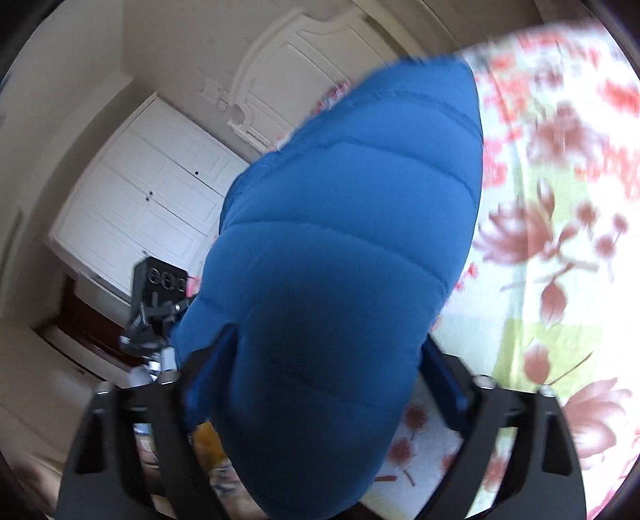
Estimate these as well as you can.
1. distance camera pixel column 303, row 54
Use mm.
950 mm.
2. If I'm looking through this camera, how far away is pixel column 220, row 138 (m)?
2.042 m.
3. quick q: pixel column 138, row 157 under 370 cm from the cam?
Yes.
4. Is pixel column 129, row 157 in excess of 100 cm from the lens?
Yes.
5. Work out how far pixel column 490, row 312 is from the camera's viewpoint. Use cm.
9.8 cm.
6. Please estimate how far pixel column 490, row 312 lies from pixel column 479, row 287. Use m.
0.016 m.
